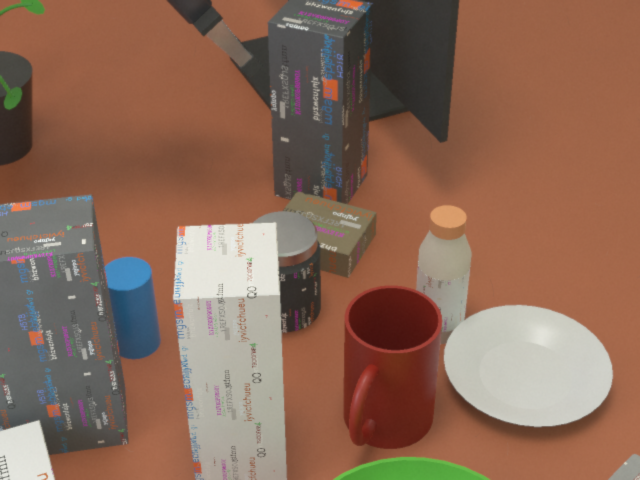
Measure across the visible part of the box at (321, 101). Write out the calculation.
Real span: about 10.3 cm
Opposite edges: (271, 100), (369, 102)
Span in the image = sqrt((369 - 271)^2 + (102 - 100)^2) = 98 px
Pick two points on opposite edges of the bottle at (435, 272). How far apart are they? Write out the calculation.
Real span: about 4.4 cm
Opposite edges: (417, 271), (468, 276)
Span in the image = sqrt((468 - 417)^2 + (276 - 271)^2) = 51 px
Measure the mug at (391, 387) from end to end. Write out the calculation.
Real span: about 13.2 cm
Opposite edges: (391, 448), (393, 285)
Span in the image = sqrt((393 - 391)^2 + (448 - 285)^2) = 163 px
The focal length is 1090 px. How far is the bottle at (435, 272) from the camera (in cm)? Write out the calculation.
Depth = focal length * real span / span in the image = 1090 * 4.4 / 51 = 94.0 cm
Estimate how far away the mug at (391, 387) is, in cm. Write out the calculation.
Depth = focal length * real span / span in the image = 1090 * 13.2 / 163 = 88.3 cm
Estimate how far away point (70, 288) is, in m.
0.774
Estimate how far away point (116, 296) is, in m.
0.915
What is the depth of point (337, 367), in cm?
95.4
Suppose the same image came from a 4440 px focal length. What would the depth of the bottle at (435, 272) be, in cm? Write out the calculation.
Depth = focal length * real span / span in the image = 4440 * 4.4 / 51 = 383.1 cm
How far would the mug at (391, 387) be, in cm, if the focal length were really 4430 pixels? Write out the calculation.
Depth = focal length * real span / span in the image = 4430 * 13.2 / 163 = 358.7 cm
